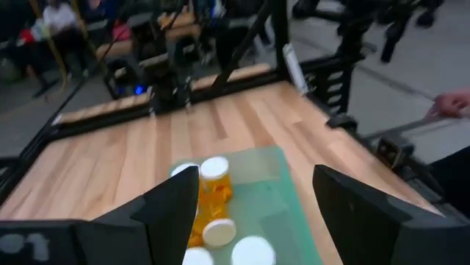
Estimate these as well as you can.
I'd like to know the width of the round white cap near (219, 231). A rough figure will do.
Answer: 5 centimetres
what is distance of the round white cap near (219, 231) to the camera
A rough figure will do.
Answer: 32 centimetres
